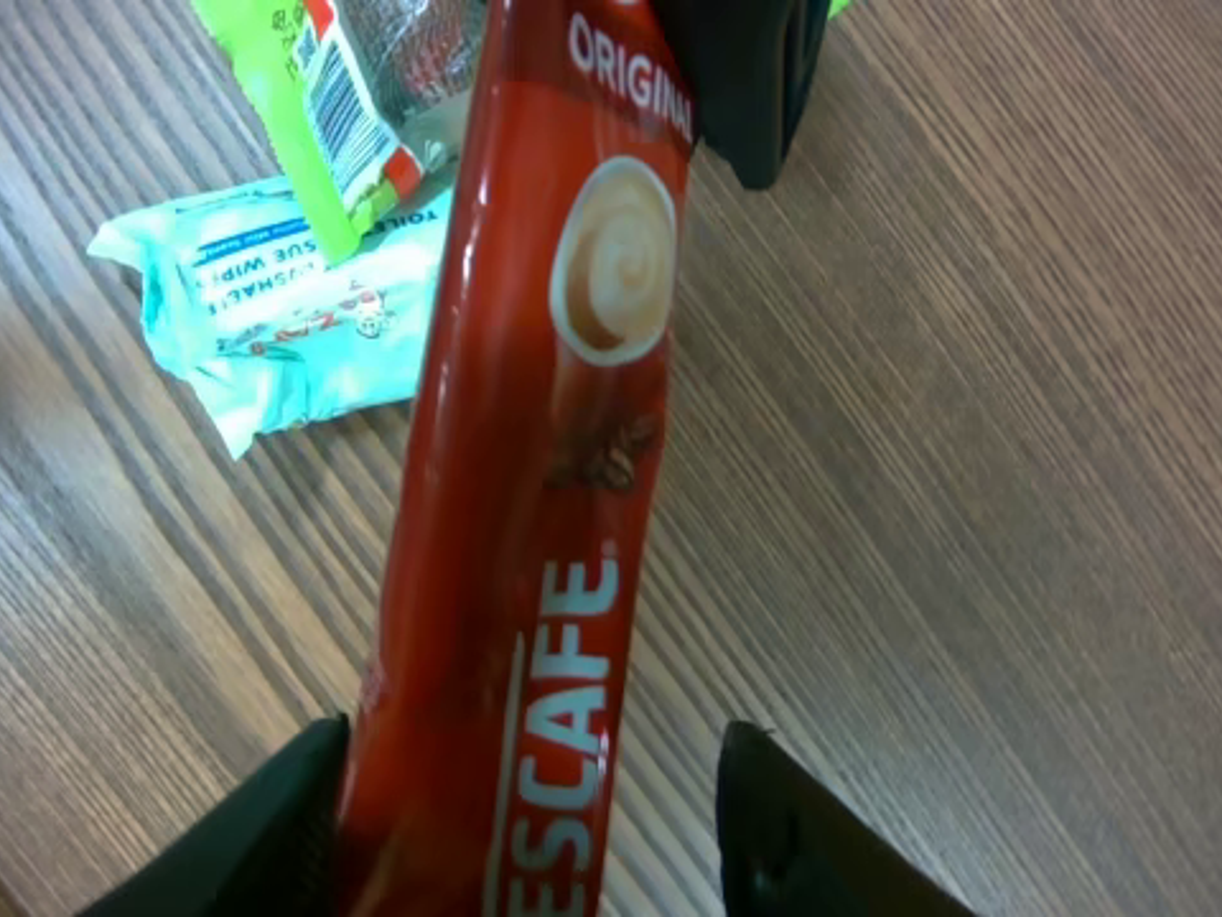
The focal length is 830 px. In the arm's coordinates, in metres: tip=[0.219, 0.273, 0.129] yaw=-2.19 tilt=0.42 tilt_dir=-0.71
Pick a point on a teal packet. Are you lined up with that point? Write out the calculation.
Teal packet: at (291, 334)
Where the gripper would land: (532, 759)
Gap right in the image ≈ -0.054 m
Gap up in the image ≈ 0.062 m
Image right, in the arm's axes = (cos(yaw), sin(yaw)) = (cos(-2.19), sin(-2.19)) = (-0.580, -0.814)
Image up, in the arm's axes = (-sin(yaw), cos(yaw)) = (0.814, -0.580)
Move = gap right × image right + gap up × image up = -0.054 × (-0.580, -0.814) + 0.062 × (0.814, -0.580) = (0.082, 0.008) m
Goal = tip + move = (0.219, 0.273) + (0.082, 0.008) = (0.301, 0.281) m
Distance to move = √(0.082² + 0.008²) = 0.082 m
Lined up (within 0.02 m)? 0.082 ≥ 0.02, so no
